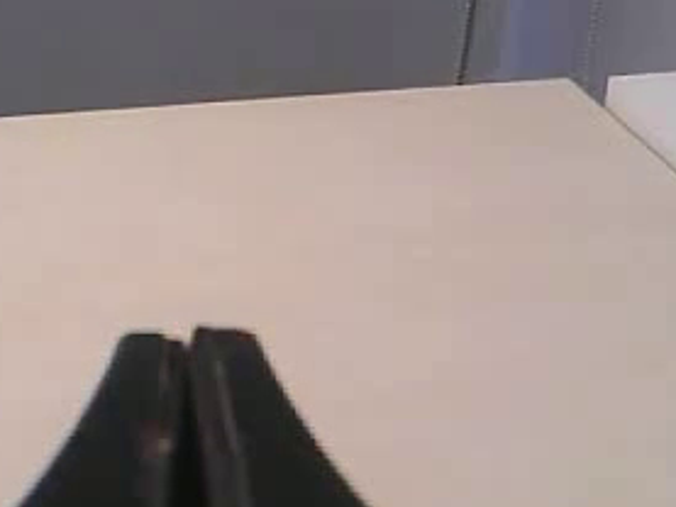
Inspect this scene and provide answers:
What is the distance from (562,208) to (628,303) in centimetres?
8.5

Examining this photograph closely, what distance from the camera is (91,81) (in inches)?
39.25

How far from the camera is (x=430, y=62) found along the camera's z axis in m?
1.099

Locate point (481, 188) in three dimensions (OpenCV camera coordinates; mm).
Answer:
(76, -35, 656)

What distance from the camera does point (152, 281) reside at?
56.2cm

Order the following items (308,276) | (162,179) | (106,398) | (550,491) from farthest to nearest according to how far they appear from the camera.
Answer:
(162,179)
(308,276)
(550,491)
(106,398)

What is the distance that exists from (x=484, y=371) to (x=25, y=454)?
7.49 inches

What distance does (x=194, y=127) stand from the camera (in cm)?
70.4

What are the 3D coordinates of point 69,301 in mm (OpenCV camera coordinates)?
(-122, 22, 545)

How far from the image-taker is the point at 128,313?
54.1 cm

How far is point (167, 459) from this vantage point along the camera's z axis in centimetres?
9.2

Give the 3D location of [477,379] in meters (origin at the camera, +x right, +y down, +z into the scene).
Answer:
(0.056, 0.050, 0.516)

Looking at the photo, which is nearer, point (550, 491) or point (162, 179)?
point (550, 491)

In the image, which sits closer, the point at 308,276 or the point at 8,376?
the point at 8,376

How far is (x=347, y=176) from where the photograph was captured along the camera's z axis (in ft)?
2.165

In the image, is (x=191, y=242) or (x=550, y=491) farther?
(x=191, y=242)

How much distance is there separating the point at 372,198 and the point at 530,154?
0.352ft

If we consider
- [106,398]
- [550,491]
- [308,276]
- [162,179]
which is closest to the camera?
[106,398]

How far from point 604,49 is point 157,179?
0.637 m

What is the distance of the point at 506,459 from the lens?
0.478 meters

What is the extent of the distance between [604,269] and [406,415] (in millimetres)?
152

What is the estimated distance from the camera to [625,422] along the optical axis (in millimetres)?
500

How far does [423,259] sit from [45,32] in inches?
19.54
